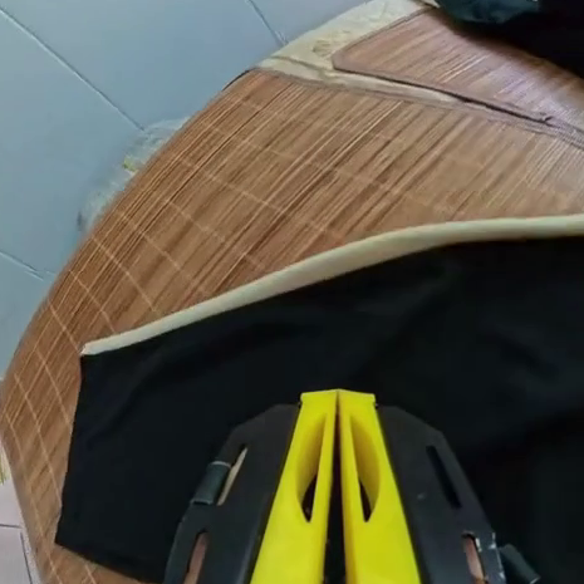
The camera depth at the surface at 372,384 is 24.1 centimetres.
The distance of the surface at 372,384 from the surface at 344,353 is about 3.6 centimetres.
The Euclidean distance from the surface at 225,427 to the surface at 454,417 measures 18.9 centimetres.
